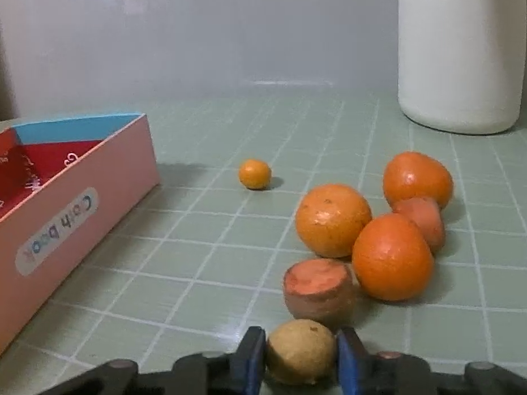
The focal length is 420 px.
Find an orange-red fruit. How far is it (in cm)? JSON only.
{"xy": [391, 254], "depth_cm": 17.9}
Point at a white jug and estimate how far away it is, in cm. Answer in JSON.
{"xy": [445, 4], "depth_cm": 30.9}
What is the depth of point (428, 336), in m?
0.177
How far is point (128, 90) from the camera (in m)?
0.579
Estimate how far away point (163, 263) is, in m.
0.235
